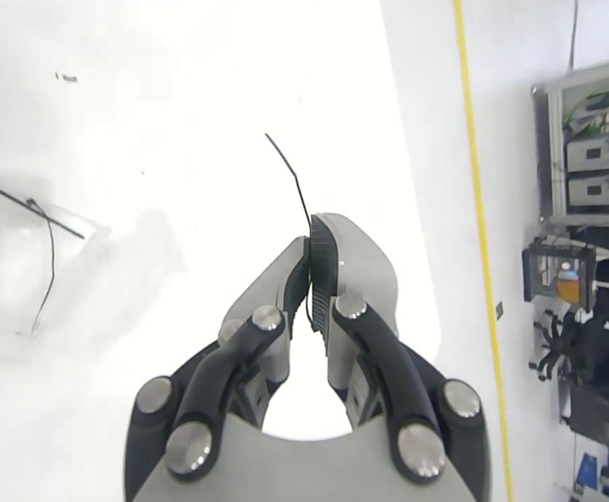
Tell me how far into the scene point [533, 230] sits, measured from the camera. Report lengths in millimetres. 2631 millimetres
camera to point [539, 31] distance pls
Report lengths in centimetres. 232.0 centimetres
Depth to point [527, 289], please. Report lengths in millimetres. 2617 millimetres
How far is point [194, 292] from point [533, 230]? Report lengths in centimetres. 315.8 centimetres
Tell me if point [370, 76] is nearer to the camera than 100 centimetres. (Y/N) Y
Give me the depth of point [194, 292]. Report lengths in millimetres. 284 millimetres
